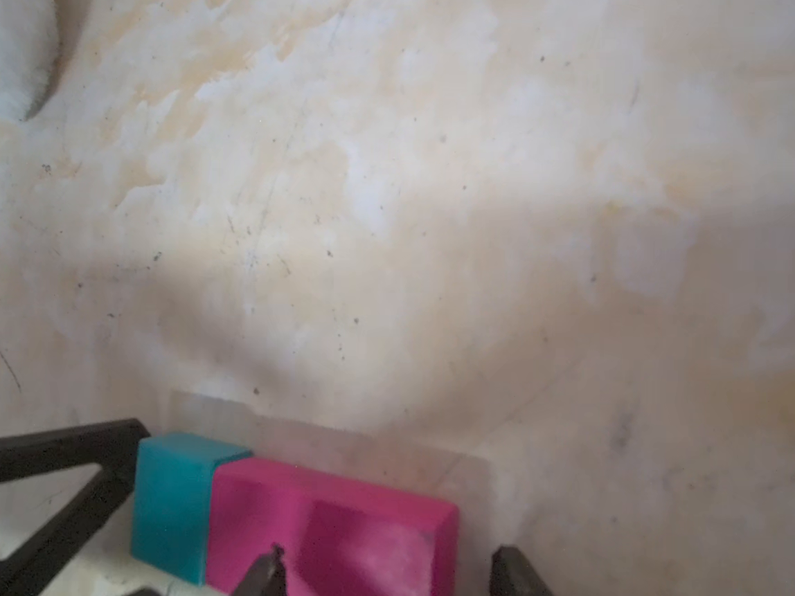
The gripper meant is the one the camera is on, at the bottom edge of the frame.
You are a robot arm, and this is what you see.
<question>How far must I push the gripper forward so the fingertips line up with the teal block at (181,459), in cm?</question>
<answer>Still 3cm.</answer>
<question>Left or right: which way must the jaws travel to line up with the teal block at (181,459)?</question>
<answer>Left.</answer>
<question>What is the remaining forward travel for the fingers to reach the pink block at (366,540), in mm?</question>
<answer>The pink block at (366,540): 6mm.</answer>
